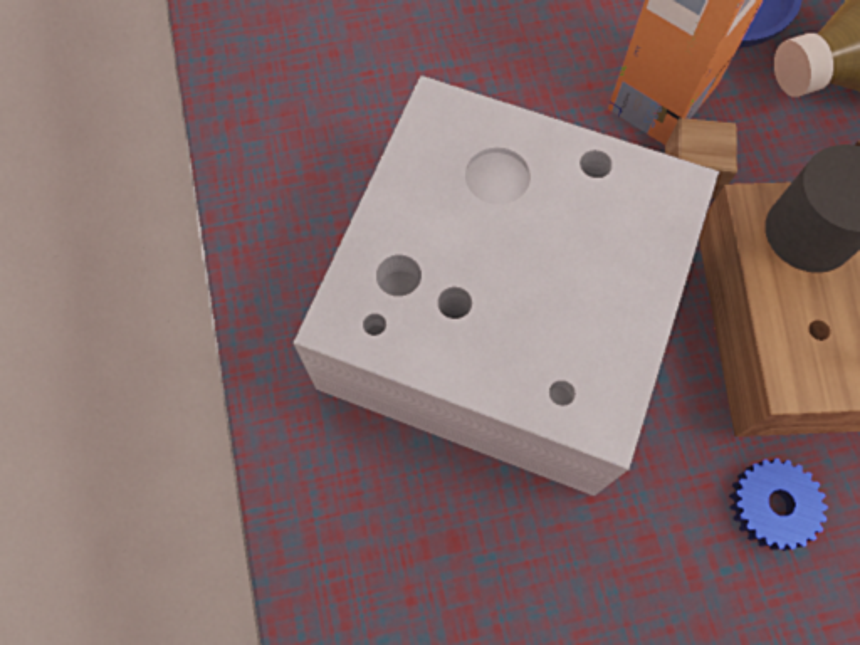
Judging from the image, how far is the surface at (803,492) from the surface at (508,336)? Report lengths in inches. 6.4
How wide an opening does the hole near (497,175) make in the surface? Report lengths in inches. 1.2
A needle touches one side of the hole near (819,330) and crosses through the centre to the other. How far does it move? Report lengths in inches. 0.4
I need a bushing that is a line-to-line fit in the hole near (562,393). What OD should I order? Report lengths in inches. 0.4
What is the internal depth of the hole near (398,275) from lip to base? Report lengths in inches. 0.7
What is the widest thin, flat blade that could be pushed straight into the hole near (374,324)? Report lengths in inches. 0.4
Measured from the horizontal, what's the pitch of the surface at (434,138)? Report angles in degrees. 0
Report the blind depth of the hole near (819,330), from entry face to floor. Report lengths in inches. 0.4
